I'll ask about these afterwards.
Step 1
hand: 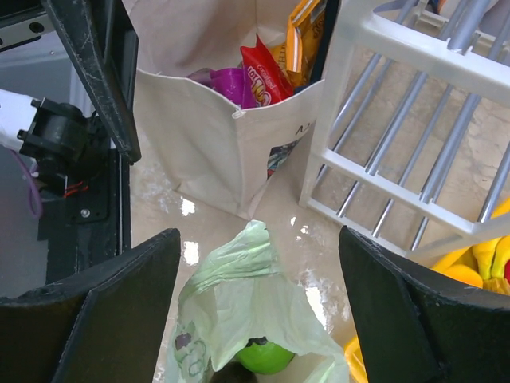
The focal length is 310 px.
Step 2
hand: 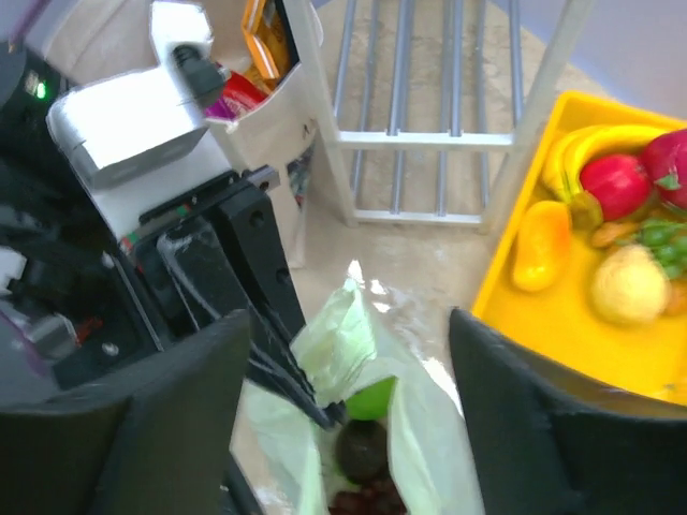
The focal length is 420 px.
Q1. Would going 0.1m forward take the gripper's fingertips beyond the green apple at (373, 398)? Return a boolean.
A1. True

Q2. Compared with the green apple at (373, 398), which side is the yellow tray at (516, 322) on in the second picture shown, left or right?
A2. Right.

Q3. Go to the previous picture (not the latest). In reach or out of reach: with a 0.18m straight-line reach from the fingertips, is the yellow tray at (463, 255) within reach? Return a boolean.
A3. False

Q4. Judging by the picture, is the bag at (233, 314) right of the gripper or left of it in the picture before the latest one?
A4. Left.

